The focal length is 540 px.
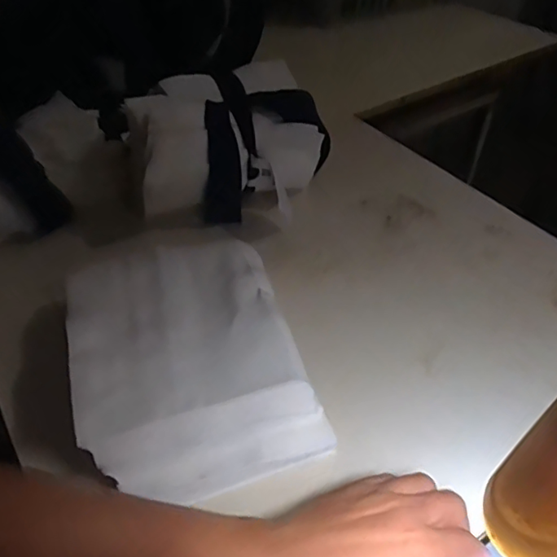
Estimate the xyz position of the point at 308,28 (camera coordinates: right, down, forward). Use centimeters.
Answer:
(6.1, -51.6, 111.4)

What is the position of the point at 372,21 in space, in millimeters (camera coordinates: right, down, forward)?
(204, -558, 1173)

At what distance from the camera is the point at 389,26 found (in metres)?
1.148

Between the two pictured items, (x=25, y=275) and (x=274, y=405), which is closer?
(x=274, y=405)

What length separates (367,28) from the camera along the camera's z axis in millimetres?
1144

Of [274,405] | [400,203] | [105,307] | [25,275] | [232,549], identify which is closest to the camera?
[232,549]

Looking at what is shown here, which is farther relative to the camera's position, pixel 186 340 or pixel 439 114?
pixel 439 114

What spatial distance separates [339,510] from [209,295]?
0.195 metres

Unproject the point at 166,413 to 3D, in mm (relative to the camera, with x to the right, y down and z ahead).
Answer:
(-72, 87, 348)

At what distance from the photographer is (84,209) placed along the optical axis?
1.868 feet

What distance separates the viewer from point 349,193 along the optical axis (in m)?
0.625

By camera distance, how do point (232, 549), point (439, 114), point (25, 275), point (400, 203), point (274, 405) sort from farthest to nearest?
1. point (439, 114)
2. point (400, 203)
3. point (25, 275)
4. point (274, 405)
5. point (232, 549)

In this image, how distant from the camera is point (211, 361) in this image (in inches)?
15.00

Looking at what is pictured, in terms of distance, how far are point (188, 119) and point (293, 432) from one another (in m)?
0.324

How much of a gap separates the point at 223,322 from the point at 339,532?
0.579 feet

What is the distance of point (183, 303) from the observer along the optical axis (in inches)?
16.66

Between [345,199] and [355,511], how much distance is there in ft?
1.293

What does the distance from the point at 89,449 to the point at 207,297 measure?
0.459 feet

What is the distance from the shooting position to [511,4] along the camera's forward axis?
76.09 inches

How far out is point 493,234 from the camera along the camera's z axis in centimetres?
57.1

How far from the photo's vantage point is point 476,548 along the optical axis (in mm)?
290

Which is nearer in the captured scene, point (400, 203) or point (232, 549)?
point (232, 549)

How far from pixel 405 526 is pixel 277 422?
0.114 metres
